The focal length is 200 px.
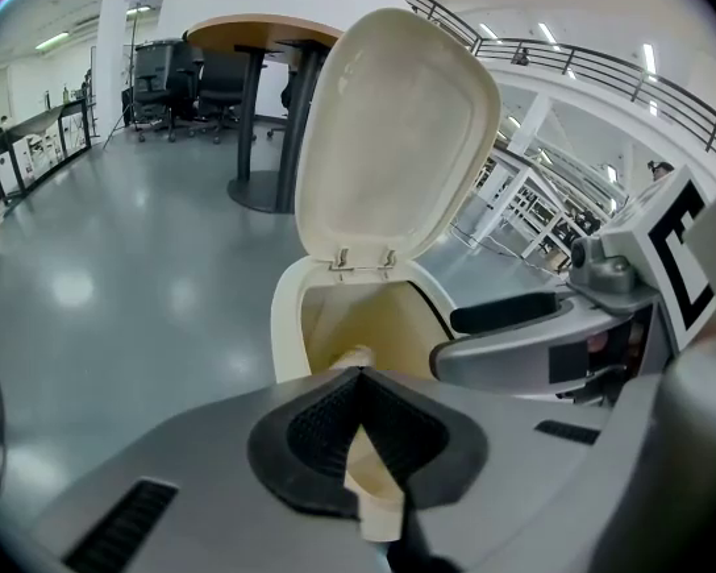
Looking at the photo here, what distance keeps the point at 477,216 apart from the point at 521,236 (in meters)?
1.17

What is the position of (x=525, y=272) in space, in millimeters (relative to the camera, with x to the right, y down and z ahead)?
(1588, -117, 1564)

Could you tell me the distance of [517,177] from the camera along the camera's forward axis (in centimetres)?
92.7

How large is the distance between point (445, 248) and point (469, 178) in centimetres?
111.2

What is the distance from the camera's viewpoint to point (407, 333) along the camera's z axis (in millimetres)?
307

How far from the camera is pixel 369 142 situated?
144 mm

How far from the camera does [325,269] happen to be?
0.20 meters

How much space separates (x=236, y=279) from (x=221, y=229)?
26.9cm

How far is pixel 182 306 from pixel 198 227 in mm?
367

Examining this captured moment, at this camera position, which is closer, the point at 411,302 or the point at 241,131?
the point at 411,302

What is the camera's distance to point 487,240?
163.6 centimetres

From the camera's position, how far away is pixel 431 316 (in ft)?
0.86

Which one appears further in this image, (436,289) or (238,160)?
(238,160)

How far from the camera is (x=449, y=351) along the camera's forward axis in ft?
0.36

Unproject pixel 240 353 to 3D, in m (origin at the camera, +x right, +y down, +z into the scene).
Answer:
(-0.312, 0.182, 0.474)

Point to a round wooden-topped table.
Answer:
(263, 33)

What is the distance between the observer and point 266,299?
59.2 centimetres

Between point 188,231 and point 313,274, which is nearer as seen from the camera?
point 313,274
